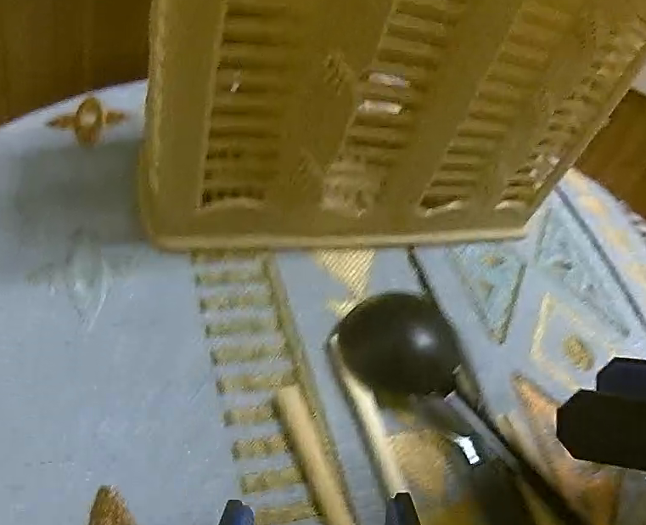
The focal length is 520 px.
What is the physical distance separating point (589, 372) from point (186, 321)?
17.0cm

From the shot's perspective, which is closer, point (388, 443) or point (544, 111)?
point (388, 443)

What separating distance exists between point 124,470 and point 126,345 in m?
0.04

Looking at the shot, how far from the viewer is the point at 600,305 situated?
0.790 ft

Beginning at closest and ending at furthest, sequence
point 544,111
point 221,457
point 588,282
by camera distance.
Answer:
point 221,457
point 544,111
point 588,282

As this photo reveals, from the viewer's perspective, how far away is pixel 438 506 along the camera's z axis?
0.15 m

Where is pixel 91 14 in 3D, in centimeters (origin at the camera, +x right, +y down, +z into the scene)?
(-12.2, -14.2, 24.3)

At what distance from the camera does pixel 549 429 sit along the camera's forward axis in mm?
180

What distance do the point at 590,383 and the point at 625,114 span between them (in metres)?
0.34

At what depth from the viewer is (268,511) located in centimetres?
13.5

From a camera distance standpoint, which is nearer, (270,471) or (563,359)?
(270,471)

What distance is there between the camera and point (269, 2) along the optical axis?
5.12 inches

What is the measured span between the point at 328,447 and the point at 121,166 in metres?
0.15

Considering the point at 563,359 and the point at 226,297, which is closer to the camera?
the point at 226,297

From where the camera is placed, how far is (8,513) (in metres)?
0.11

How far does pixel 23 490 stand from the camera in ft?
0.39

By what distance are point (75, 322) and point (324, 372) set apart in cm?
8.6

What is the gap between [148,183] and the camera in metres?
0.18

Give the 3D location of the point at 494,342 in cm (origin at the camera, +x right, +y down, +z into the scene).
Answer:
(6.9, 3.0, 20.1)

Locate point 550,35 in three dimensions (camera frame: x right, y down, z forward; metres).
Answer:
(0.075, -0.082, 0.156)

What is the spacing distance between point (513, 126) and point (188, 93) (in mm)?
118

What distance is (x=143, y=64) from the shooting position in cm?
28.1

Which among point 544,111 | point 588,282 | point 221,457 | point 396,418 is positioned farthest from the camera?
point 588,282
